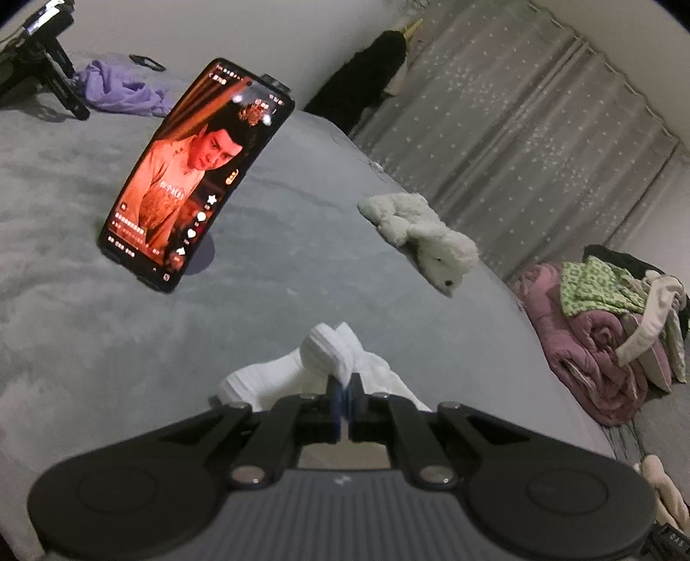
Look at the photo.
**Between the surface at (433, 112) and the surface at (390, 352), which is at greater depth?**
The surface at (433, 112).

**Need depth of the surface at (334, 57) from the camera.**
74.5 inches.

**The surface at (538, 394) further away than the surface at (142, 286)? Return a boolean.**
True

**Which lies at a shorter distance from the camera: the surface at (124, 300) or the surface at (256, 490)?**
The surface at (256, 490).

